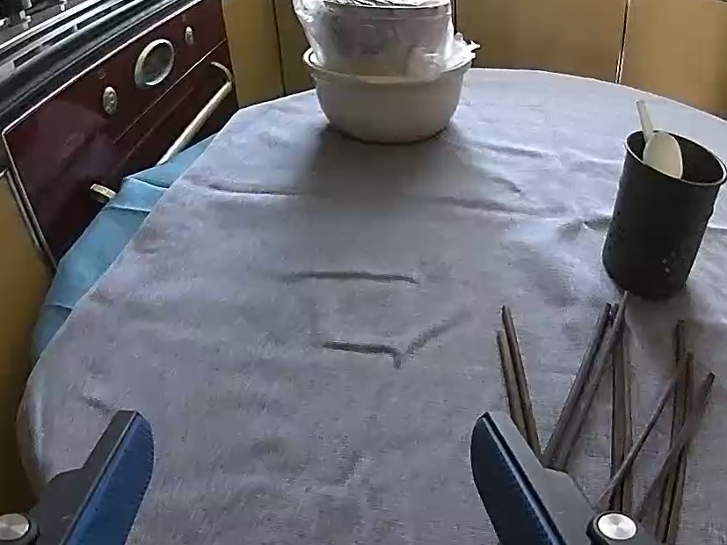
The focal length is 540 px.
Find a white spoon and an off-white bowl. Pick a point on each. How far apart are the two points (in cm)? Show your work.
White spoon: at (662, 153), depth ≈ 28.6 cm
Off-white bowl: at (379, 110), depth ≈ 51.5 cm
Difference across the image ≈ 17.9 cm
Depth difference = 51.5 − 28.6 = 22.9 cm
Total distance = √(difference across the image² + depth difference²) = √(17.9² + 22.9²) = 29.1 cm
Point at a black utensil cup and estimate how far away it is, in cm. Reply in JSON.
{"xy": [662, 213], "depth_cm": 30.2}
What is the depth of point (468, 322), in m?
0.347
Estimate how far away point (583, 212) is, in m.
0.431
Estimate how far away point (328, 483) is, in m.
0.269
